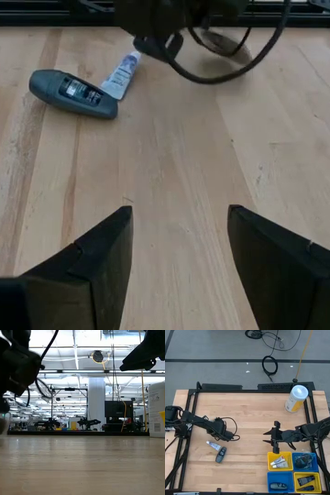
the tube near [123, 74] z distance from camera (cm) = 42.6
Euclidean distance the surface at [137, 65] to the tube near [123, 74] (cm) = 5.2
the surface at [284, 177] camera range (cm) = 34.2
the surface at [274, 120] z-depth (cm) = 40.6
nearer to lens (the surface at [137, 65] / the surface at [9, 175]) = surface at [9, 175]
distance from the surface at [284, 177] to the surface at [128, 145] (cm) = 18.4
depth to the surface at [128, 145] (cm) = 35.5
distance from camera to the surface at [256, 162] (cm) = 35.3
